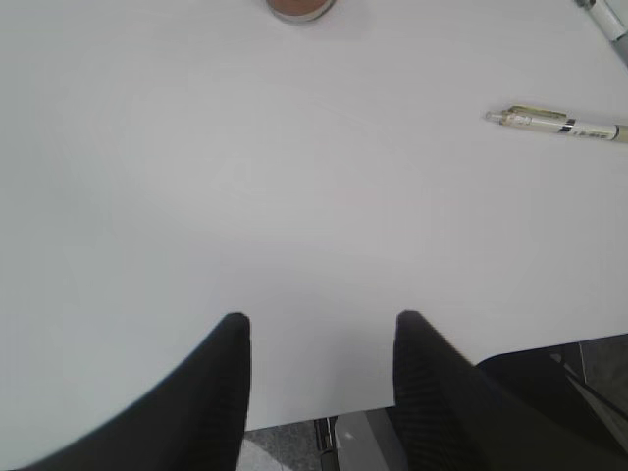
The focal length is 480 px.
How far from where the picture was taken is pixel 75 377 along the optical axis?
13.37 inches

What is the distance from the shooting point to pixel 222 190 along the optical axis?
34.7 centimetres

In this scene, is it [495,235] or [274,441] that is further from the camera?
[274,441]

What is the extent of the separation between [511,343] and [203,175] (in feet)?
0.841

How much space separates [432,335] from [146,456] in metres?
0.063

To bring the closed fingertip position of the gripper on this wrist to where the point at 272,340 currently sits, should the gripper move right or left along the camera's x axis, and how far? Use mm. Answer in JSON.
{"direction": "left", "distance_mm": 33}

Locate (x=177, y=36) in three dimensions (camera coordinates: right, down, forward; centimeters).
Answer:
(-9.9, -13.1, 34.8)

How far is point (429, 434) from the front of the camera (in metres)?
0.092

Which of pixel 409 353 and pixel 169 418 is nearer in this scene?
pixel 169 418

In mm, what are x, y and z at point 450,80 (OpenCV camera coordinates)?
(100, -102, 358)

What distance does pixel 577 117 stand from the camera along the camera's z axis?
0.363 m

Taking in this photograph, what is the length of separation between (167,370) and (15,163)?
18.0 cm

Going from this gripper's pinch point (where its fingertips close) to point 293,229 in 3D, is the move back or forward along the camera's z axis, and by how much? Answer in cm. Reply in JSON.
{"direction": "forward", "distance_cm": 22.9}

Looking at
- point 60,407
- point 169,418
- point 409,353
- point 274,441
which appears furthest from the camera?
point 274,441

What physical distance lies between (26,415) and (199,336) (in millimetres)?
129

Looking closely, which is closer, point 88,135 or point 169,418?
point 169,418

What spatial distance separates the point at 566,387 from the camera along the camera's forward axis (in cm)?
68.9

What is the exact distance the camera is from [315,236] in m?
0.351

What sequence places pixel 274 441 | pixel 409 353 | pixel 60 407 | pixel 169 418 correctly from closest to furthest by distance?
1. pixel 169 418
2. pixel 409 353
3. pixel 60 407
4. pixel 274 441

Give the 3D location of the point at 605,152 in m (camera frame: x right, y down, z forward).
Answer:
(0.217, -0.050, 0.363)

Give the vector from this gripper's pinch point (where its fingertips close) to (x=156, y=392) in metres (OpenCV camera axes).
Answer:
(-0.029, -0.002, -0.038)

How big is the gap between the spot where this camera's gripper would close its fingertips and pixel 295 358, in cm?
23.8

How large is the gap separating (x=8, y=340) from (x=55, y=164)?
0.414 ft

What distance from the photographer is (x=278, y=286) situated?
1.142ft

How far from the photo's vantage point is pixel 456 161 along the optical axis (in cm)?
35.7

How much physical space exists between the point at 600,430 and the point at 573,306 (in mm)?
427

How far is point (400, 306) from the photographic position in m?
0.353
